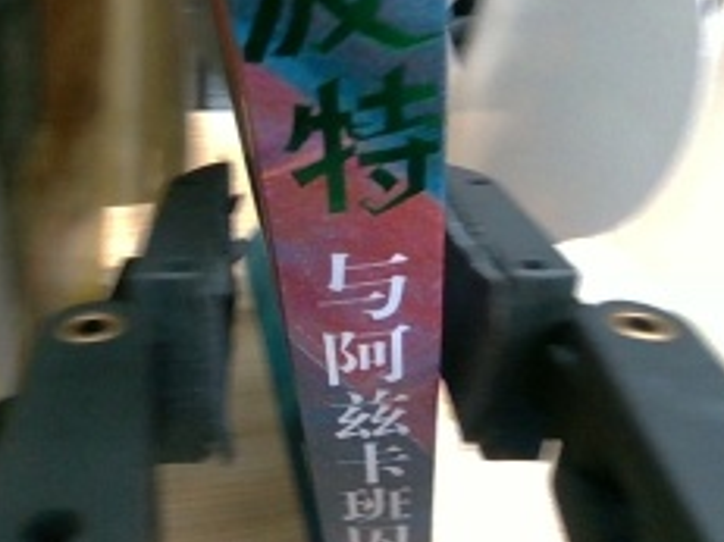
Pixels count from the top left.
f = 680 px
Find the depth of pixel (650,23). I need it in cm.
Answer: About 17.0 centimeters from the camera.
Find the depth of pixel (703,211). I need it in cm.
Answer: About 28.2 centimeters from the camera.
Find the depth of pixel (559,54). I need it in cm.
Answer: About 20.0 centimeters from the camera.
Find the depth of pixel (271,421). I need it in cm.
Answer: About 21.8 centimeters from the camera.
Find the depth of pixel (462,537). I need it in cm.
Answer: About 20.5 centimeters from the camera.
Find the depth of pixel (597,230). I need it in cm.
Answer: About 19.6 centimeters from the camera.
